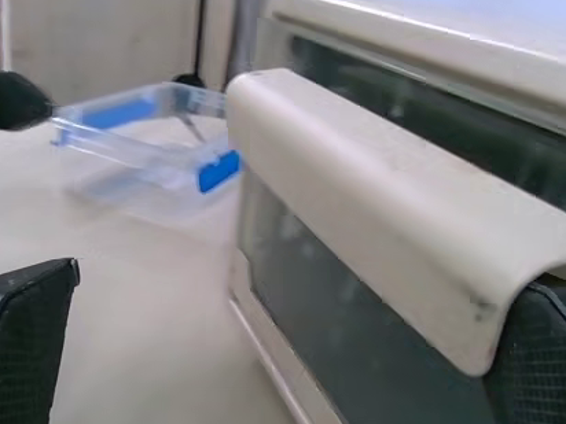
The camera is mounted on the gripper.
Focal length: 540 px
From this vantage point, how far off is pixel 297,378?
9.9 in
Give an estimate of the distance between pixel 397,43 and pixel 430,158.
2.8 in
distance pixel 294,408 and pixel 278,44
6.7 in
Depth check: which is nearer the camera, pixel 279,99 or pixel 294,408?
pixel 279,99
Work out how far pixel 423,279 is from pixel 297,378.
6.6 in
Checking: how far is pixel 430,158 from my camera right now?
5.0 in
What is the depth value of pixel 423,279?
3.9 in
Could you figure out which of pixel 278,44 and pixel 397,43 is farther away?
pixel 278,44
